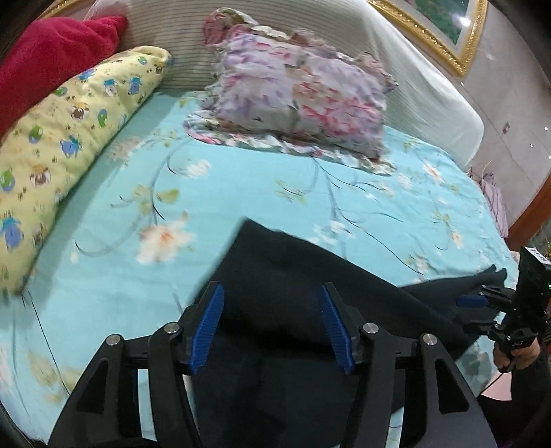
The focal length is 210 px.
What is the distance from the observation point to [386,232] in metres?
0.313

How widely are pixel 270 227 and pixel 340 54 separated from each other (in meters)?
0.383

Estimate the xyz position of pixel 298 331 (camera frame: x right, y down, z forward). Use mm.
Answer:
(22, 81, 158)

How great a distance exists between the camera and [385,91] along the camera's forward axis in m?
0.387

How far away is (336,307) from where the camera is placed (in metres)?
0.091

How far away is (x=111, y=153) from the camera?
25.6 centimetres

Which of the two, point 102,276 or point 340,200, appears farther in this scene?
point 340,200

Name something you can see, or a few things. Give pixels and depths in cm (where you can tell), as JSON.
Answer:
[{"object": "turquoise flowered bedsheet", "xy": [241, 186], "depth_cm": 28.3}, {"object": "black pants", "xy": [292, 275]}, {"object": "striped headboard", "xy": [430, 89]}, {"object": "yellow cartoon pillow", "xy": [69, 144]}, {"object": "floral pillow", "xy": [299, 93], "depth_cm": 31.6}, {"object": "red pillow", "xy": [51, 51]}]

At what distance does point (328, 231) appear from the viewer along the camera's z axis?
0.278 meters

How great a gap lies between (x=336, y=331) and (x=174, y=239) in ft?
0.623

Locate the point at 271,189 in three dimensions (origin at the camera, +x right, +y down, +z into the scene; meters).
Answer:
(0.000, -0.060, 0.294)

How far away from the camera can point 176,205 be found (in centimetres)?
23.8

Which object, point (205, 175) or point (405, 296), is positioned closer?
point (405, 296)

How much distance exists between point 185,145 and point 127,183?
11.6cm

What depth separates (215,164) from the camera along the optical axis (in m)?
0.295

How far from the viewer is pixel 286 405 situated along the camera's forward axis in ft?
0.443

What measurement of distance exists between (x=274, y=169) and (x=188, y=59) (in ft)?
1.041

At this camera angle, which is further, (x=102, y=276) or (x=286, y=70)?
(x=286, y=70)
